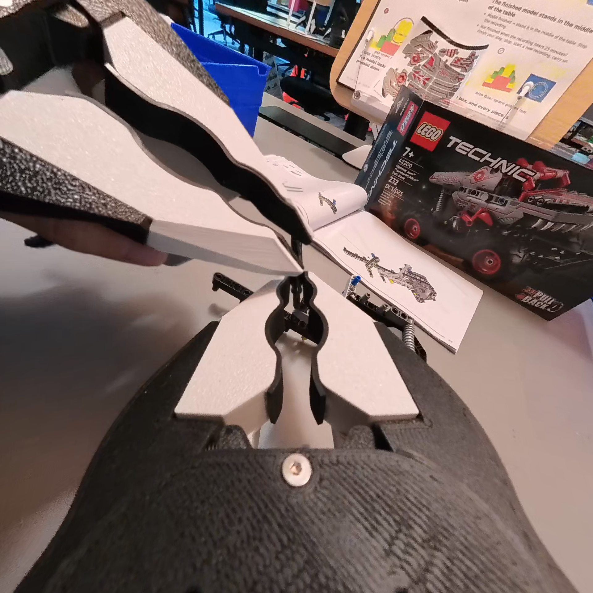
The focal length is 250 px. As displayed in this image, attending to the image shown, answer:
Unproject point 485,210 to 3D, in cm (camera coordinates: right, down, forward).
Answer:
(21.5, -9.7, 28.2)

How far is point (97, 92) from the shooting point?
9.4 cm

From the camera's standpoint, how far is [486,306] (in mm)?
292

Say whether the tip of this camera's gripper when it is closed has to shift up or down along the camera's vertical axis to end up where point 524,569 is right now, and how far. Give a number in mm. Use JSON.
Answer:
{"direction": "down", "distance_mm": 57}

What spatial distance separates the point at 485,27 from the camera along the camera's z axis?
0.323 m

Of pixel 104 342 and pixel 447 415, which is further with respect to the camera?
pixel 104 342

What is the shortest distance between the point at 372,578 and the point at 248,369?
1.97 inches

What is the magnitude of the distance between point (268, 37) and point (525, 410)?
2414 mm

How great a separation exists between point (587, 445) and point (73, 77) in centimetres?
39.1

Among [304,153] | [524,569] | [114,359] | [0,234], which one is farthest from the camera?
[304,153]

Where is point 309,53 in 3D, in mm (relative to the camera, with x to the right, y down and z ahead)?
(87, -1565, 1605)

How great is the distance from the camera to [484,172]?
0.872ft

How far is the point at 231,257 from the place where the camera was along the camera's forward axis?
96 millimetres

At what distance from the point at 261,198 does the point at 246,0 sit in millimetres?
4868

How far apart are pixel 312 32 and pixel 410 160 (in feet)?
7.053

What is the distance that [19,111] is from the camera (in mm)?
63

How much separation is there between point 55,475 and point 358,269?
0.882 feet

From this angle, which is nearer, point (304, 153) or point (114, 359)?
point (114, 359)

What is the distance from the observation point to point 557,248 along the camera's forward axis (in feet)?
0.863

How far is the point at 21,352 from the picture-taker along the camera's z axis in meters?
0.150

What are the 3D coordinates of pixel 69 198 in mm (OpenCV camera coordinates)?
(-59, -26, 65)

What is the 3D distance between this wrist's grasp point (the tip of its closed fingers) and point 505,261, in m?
0.289

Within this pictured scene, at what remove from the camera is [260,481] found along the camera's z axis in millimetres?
48

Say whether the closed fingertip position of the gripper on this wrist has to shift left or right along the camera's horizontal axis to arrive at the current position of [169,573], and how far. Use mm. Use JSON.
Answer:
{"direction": "left", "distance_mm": 19}

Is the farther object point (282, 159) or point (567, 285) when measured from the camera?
point (282, 159)

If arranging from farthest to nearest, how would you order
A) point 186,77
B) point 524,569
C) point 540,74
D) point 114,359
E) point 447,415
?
point 540,74
point 114,359
point 186,77
point 447,415
point 524,569

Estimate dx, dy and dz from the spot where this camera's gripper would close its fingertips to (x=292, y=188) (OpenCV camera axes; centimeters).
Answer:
(-0.6, -13.1, 18.3)
